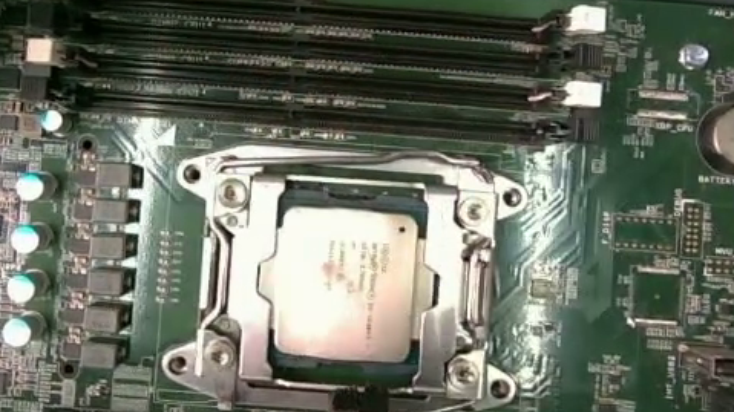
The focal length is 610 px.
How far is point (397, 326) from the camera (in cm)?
17.1
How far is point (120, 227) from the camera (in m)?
0.177
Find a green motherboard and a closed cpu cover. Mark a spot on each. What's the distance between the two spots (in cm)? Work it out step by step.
Green motherboard: at (671, 241), depth ≈ 17.9 cm
Closed cpu cover: at (245, 270), depth ≈ 17.2 cm
Gap in the image plane ≈ 12.6 cm
Depth gap = 17.9 - 17.2 = 0.7 cm
Total distance = √(gap in the image plane² + depth gap²) = √(12.6² + 0.7²) = 12.6 cm
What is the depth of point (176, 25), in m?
0.180
